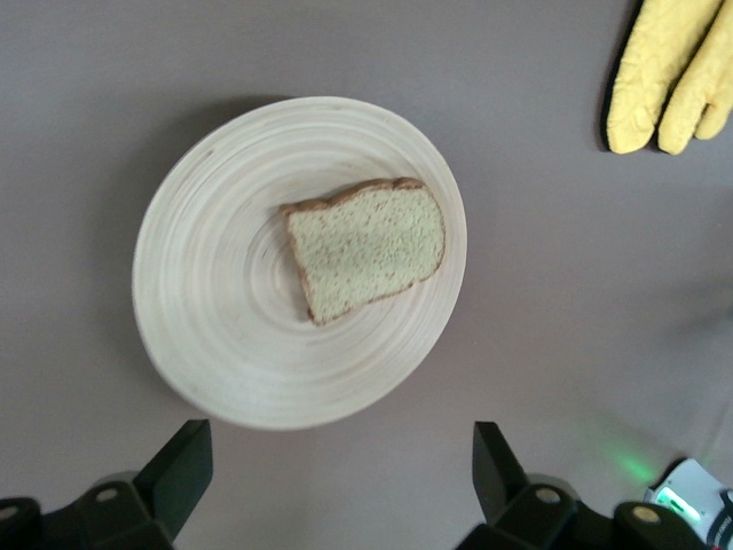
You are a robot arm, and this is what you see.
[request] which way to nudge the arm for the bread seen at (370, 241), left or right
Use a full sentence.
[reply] Relative to my fingers, the bread seen at (370, 241) is on my right.
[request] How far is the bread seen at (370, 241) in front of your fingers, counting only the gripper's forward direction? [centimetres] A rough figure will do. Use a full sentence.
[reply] The forward distance from the fingertips along the approach axis to the bread seen at (370, 241) is 25 centimetres.
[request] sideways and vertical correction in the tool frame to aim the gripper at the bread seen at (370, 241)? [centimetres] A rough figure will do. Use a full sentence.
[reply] The sideways and vertical offset from the gripper's axis to the bread seen at (370, 241) is 1 centimetre to the right and 8 centimetres up.
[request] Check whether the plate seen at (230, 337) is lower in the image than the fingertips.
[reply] No.
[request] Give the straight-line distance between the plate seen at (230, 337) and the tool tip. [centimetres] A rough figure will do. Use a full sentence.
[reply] The gap between the jaw tips and the plate seen at (230, 337) is about 26 centimetres.
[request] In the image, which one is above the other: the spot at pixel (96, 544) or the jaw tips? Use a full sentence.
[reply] The jaw tips appear above the spot at pixel (96, 544) in the image.
